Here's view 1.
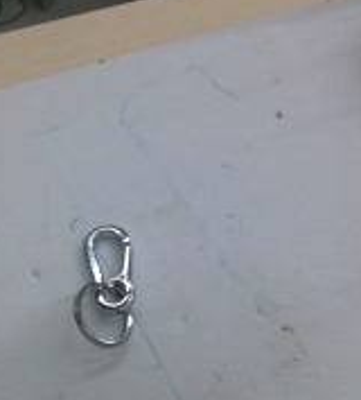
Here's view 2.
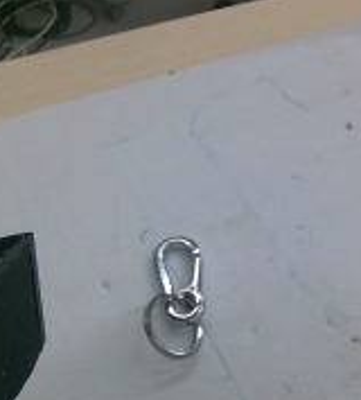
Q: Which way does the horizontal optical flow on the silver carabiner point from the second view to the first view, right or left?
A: left
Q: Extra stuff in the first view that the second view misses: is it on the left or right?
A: right
